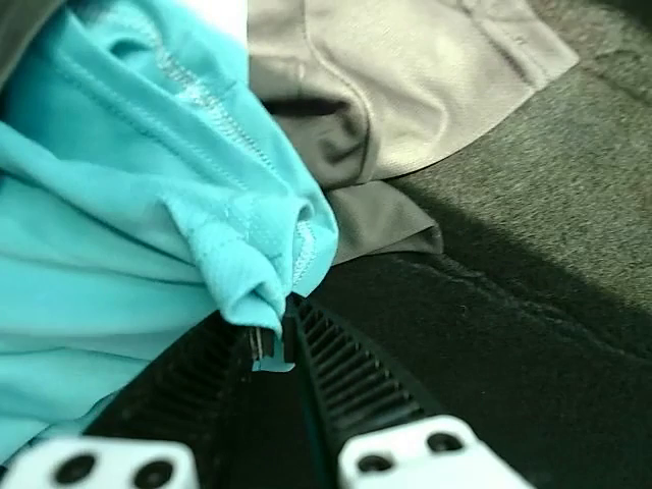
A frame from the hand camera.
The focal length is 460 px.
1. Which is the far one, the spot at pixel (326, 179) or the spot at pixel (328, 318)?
the spot at pixel (326, 179)
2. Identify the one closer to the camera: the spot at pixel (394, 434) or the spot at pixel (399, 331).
the spot at pixel (394, 434)
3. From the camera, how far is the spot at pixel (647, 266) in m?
0.238 meters
